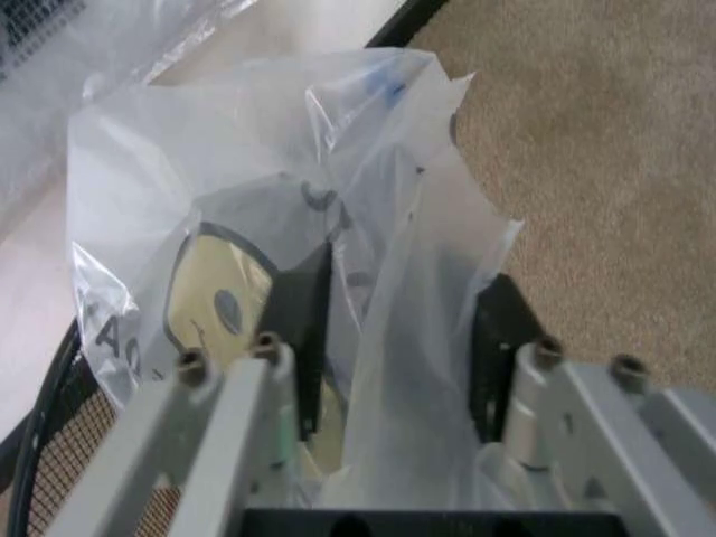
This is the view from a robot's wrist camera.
camera range to the spot at <649, 163> (millimetres):
446
depth to the spot at <59, 454> (millimetres):
453
the spot at <151, 59> distance to camera (millimetres):
274
viewer distance to the spot at <591, 114> (millimetres):
474
